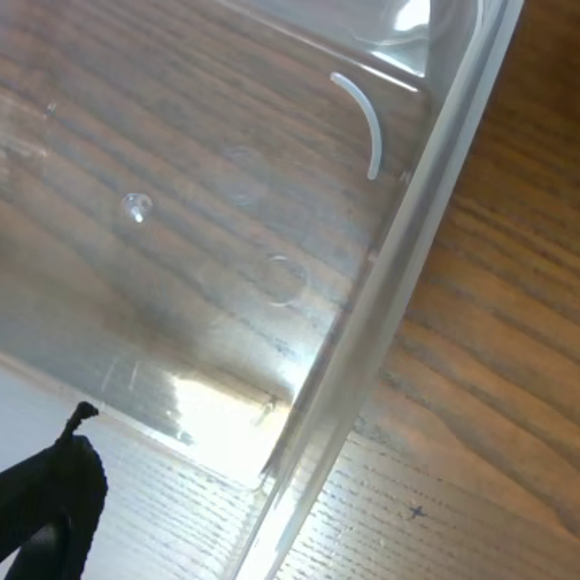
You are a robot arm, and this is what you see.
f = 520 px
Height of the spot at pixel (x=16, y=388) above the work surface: 0.00 metres
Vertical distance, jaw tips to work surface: 0.10 metres
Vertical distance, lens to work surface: 0.19 metres
